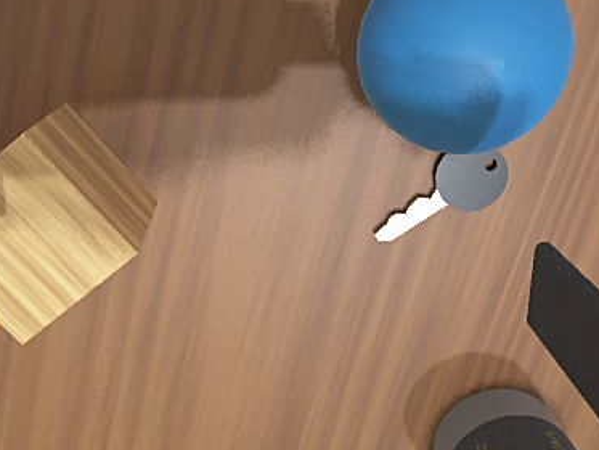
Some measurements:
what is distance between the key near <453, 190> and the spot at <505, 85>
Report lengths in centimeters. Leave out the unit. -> 6.6
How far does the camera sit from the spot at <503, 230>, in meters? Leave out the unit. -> 0.227
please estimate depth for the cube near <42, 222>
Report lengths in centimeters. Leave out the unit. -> 17.0
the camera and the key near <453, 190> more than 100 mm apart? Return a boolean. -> true
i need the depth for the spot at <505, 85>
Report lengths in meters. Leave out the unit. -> 0.154
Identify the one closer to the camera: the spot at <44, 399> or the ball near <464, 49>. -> ball near <464, 49>
